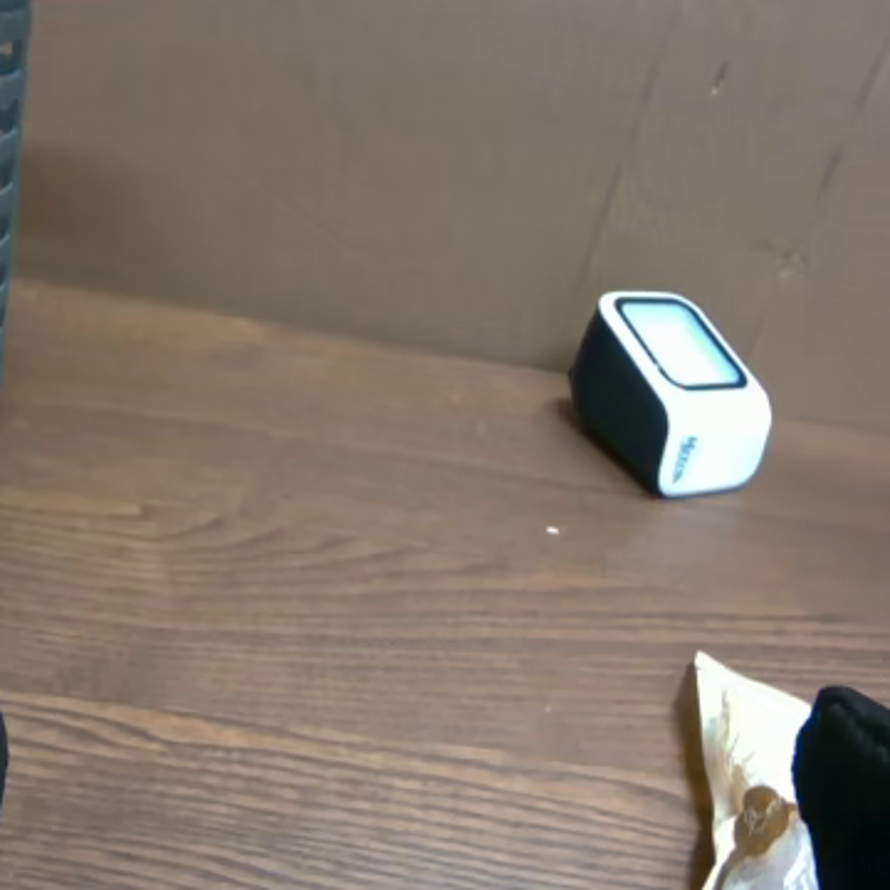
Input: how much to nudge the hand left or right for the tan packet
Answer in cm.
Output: right by 14 cm
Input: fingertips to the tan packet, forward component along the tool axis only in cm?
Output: 15 cm
